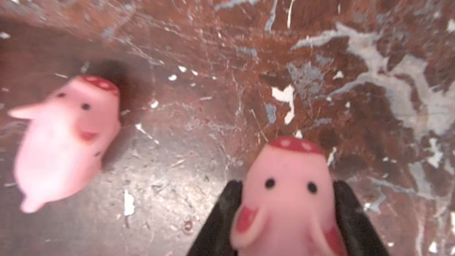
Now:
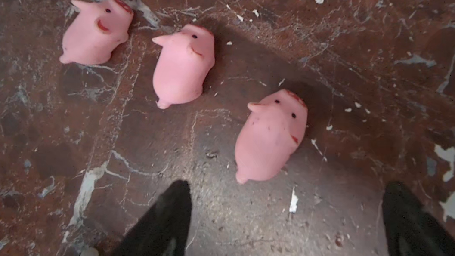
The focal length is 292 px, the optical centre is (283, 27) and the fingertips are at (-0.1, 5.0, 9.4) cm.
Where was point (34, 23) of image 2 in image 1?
out of view
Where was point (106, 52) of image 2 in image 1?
out of view
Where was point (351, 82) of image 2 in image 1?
[170, 45]
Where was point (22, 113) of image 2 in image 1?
out of view
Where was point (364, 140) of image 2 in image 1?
[196, 106]
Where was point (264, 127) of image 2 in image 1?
[45, 133]
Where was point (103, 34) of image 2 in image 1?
out of view
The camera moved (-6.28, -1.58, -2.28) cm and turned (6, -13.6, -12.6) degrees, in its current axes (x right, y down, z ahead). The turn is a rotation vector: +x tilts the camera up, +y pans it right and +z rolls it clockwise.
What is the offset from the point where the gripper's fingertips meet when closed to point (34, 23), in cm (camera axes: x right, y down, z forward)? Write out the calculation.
Match in image 1: out of view, so can't triangulate
Estimated depth ≈ 23.1 cm
Right of the camera = (x - centre x) · depth / focal length = (34 - 283) · 23.1 / 292 = -19.7 cm
Down from the camera = (y - centre y) · depth / focal length = (23 - 27) · 23.1 / 292 = -0.3 cm
From the fingertips = (right, down, depth) - fingertips = (-19.7, -0.3, 23.1) - (-0.1, 5.0, 9.4) = (-19.6, -5.3, 13.7) cm
Between the fingers? no
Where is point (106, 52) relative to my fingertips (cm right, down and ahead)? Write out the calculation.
Match in image 1: out of view, so can't triangulate
Estimated depth ≈ 20.0 cm
Right of the camera ≈ -12.1 cm
Down from the camera ≈ 1.5 cm
From the fingertips = (right, down, depth) - fingertips = (-12.1, 1.5, 20.0) - (-0.1, 5.0, 9.4) = (-12.0, -3.5, 10.6) cm
Between the fingers? no
